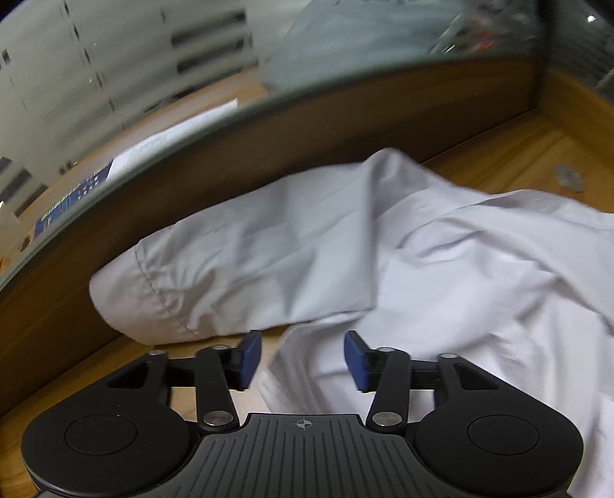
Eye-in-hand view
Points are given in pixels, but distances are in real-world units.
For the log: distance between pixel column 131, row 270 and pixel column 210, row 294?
The distance is about 6.7 centimetres.

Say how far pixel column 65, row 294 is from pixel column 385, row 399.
Just about 26.8 centimetres.

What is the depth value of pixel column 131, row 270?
I'd say 19.3 centimetres.

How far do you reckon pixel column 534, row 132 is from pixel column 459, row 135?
About 19.4 centimetres, straight-line.

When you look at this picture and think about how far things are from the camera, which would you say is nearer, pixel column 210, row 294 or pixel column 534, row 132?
Pixel column 210, row 294 is closest.

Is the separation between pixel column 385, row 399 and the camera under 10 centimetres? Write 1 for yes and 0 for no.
1

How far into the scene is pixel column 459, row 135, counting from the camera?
I'd estimate 36.6 centimetres.

